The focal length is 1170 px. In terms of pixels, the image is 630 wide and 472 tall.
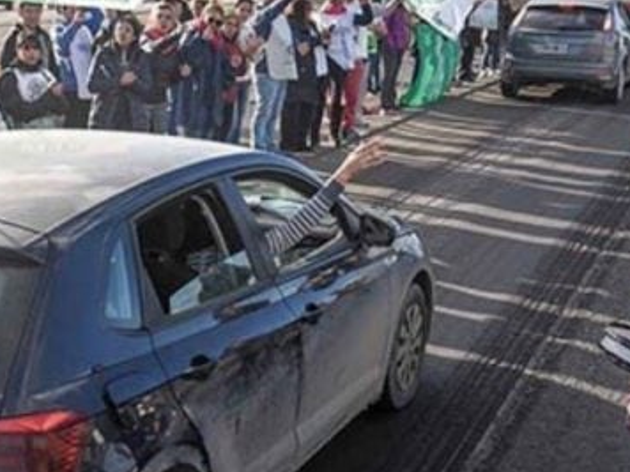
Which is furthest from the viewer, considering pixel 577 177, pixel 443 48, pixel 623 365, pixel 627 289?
pixel 443 48

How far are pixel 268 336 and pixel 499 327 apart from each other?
371cm

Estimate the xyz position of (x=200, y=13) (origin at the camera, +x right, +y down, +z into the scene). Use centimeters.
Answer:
(-131, -254, 1350)

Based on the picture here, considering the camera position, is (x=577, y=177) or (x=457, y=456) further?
(x=577, y=177)

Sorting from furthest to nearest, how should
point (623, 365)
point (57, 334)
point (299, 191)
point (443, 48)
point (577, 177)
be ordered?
point (443, 48), point (577, 177), point (299, 191), point (623, 365), point (57, 334)

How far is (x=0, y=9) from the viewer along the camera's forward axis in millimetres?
56194

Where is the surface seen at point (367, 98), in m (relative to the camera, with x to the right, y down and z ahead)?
(0.83, -2.23, 19.40)

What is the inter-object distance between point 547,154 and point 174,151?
10761 mm

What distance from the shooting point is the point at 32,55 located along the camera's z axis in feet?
33.3

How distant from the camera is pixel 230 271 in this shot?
14.5ft

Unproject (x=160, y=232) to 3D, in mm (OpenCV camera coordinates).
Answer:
(-547, -13, 4127)

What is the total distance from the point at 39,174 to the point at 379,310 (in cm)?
204

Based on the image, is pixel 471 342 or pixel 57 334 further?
pixel 471 342

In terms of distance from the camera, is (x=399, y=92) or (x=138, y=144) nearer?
(x=138, y=144)

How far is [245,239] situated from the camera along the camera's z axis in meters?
4.61

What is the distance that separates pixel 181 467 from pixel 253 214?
1.41m

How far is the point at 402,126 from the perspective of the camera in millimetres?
16797

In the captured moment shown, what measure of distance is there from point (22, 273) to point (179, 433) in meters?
0.75

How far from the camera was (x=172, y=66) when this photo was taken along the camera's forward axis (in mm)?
11936

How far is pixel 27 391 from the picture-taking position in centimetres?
327

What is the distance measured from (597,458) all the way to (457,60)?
52.3ft

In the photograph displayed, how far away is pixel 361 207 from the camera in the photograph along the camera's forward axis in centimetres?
591

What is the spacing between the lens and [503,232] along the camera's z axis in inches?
418
